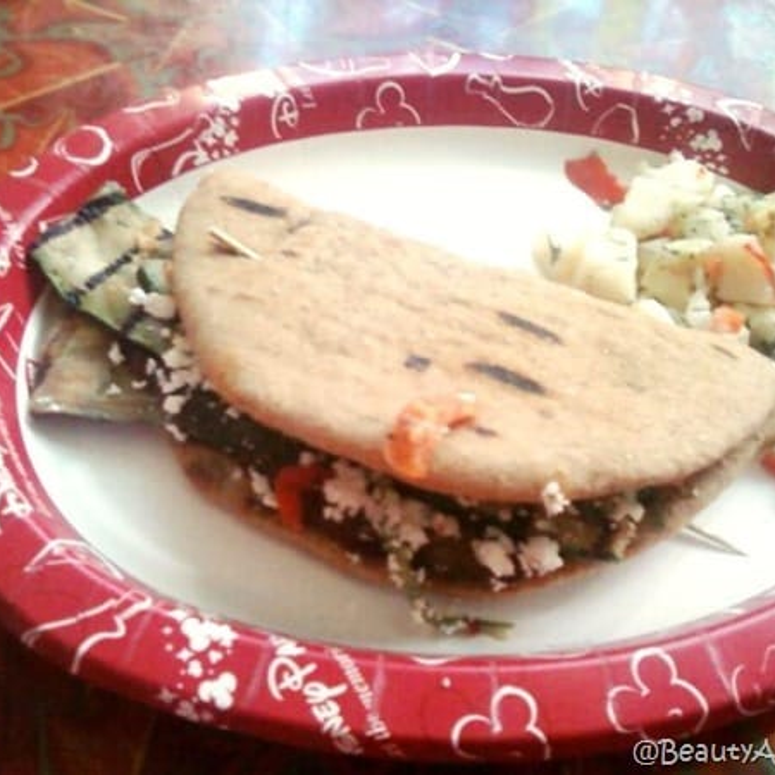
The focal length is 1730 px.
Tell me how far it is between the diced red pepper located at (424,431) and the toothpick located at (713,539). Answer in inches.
approx. 4.0 in
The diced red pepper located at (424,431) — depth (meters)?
approx. 0.437 m
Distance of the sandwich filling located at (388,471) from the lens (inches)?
approx. 17.3 in
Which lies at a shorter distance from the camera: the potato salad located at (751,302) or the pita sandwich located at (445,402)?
the pita sandwich
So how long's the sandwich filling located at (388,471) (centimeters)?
approx. 18.4 cm
